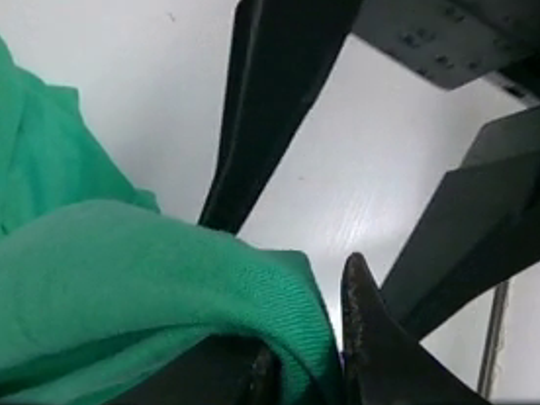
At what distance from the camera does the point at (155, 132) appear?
Its depth is about 55.8 centimetres.
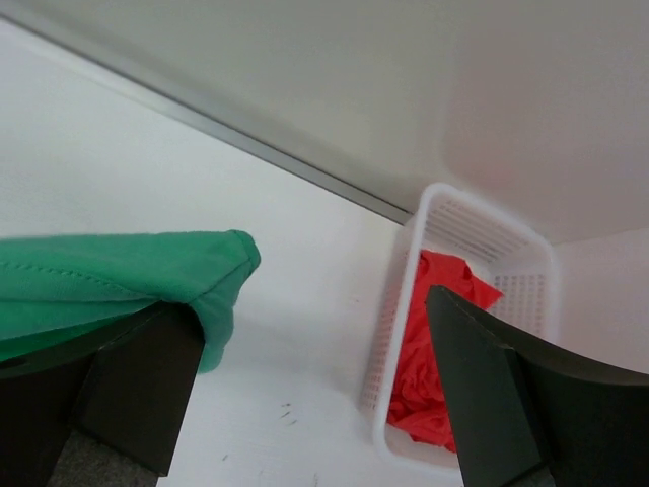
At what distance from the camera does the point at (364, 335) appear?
Its depth is about 55.2 centimetres.
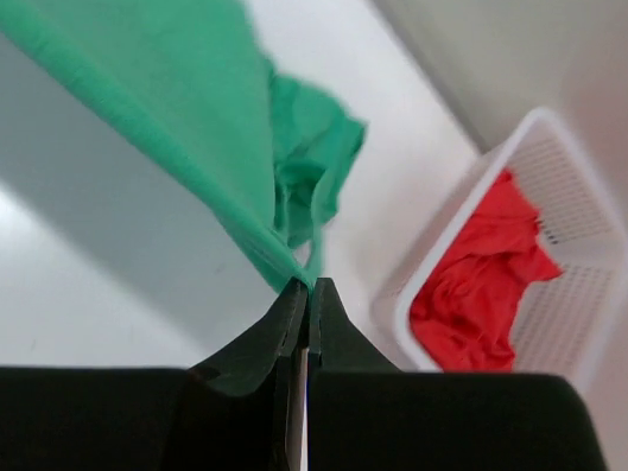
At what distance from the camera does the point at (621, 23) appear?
Its depth is about 43.2 centimetres.
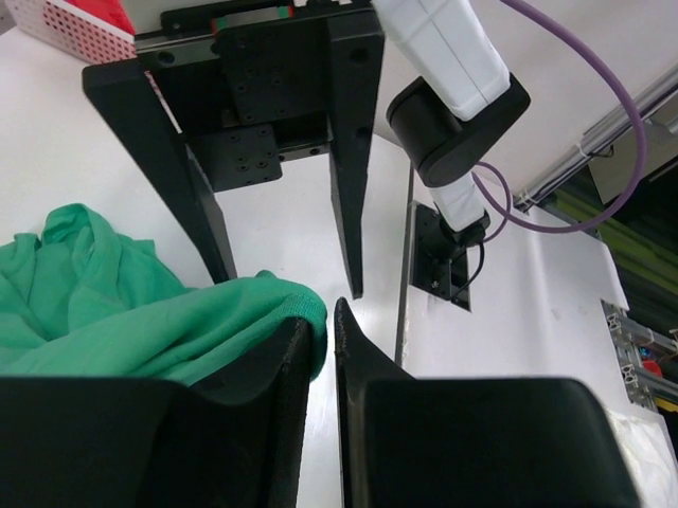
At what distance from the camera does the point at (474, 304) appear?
Its depth is about 73.5 centimetres.
